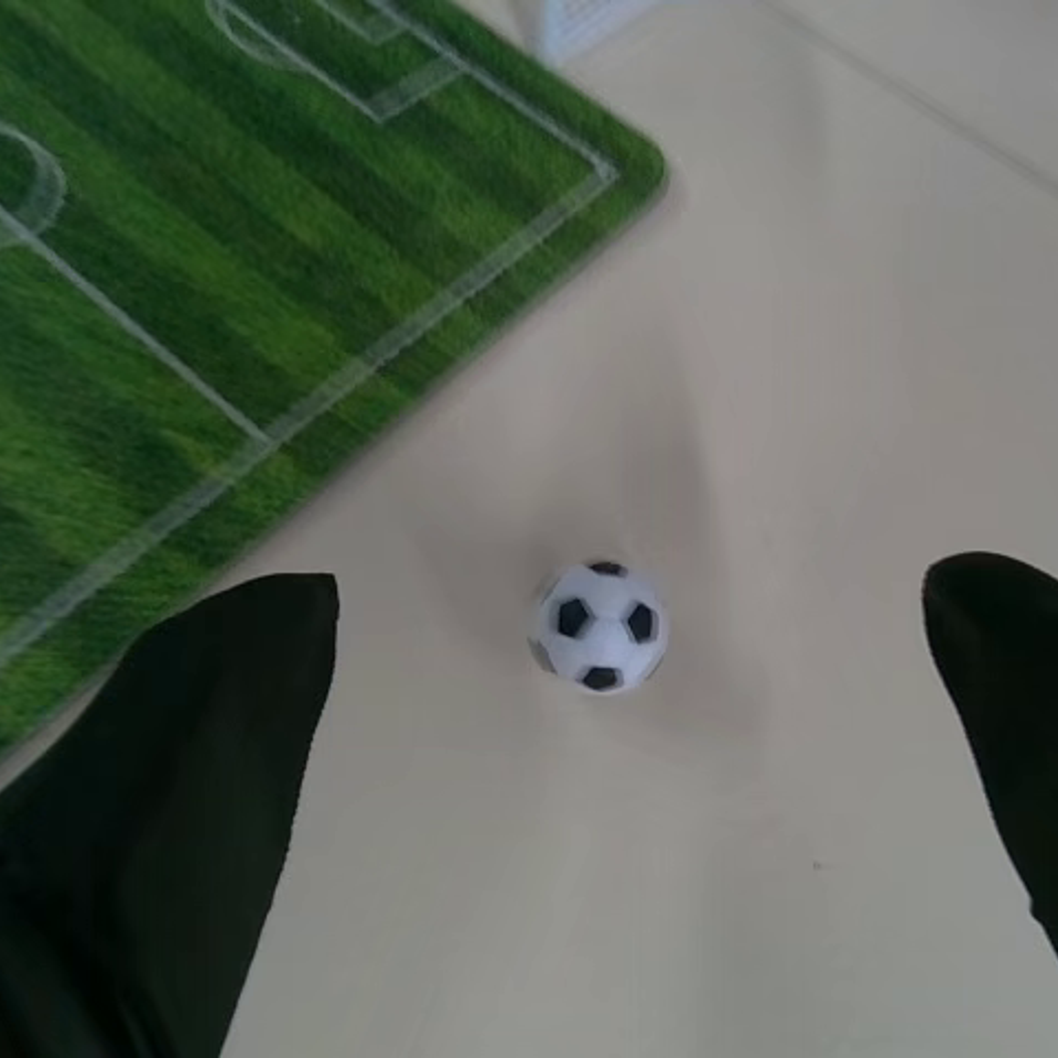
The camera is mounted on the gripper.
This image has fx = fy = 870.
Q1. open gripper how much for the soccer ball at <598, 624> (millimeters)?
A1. The soccer ball at <598, 624>: about 21 millimeters.

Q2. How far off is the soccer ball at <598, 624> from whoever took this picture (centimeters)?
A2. Depth: 13.5 centimeters.

